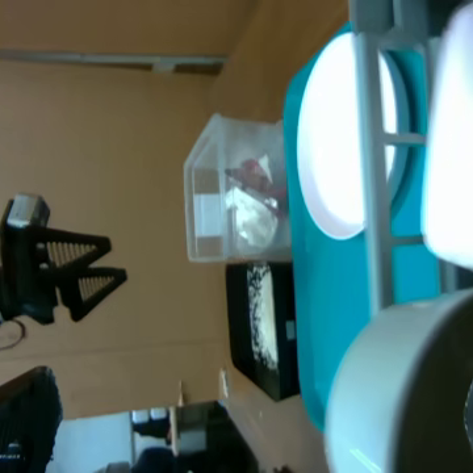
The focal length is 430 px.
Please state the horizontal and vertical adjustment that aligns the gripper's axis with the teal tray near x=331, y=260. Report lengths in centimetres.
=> right by 7.3 cm, down by 14.5 cm
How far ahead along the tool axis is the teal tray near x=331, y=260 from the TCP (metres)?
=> 0.335 m
